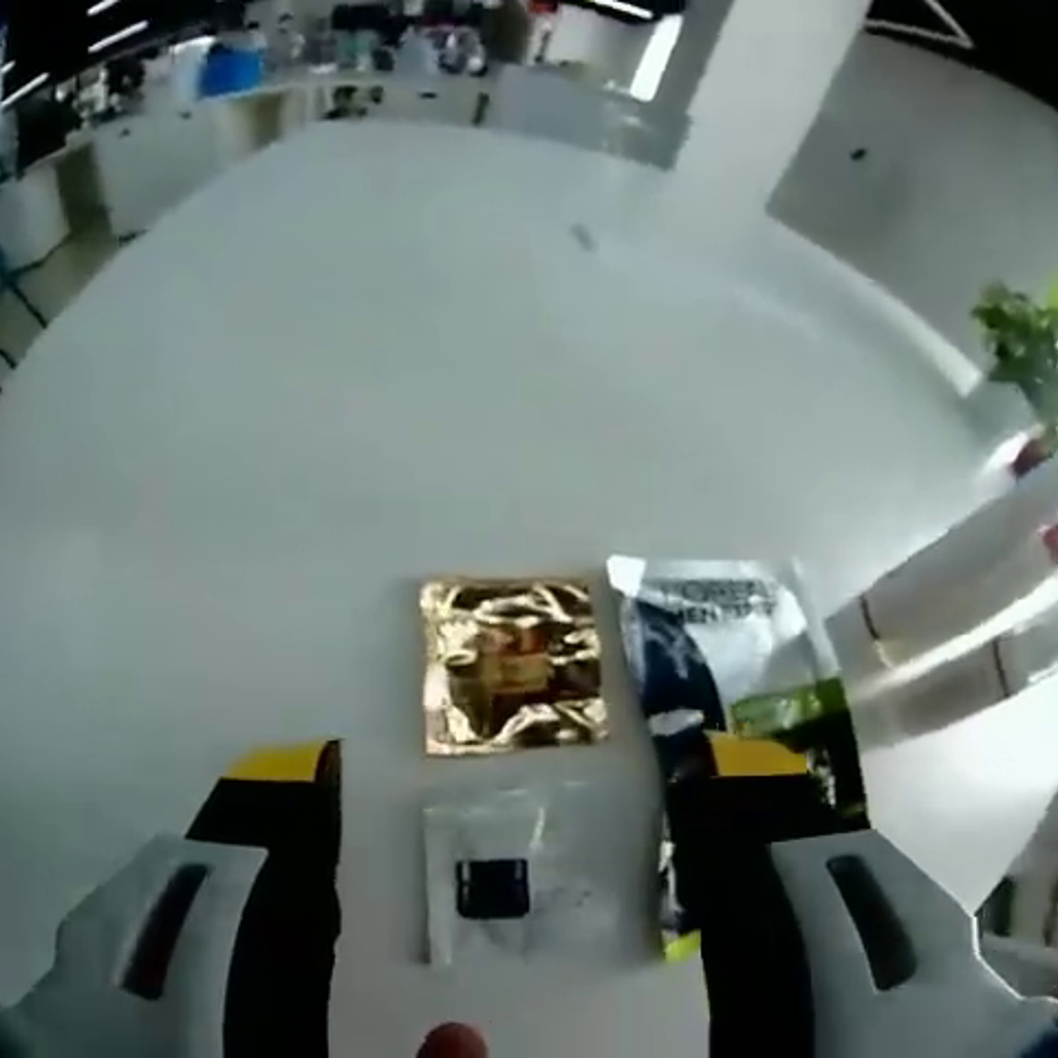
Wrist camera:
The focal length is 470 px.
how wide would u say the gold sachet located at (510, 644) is Roughly 0.061 m
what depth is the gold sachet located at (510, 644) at Roughly 0.160 m
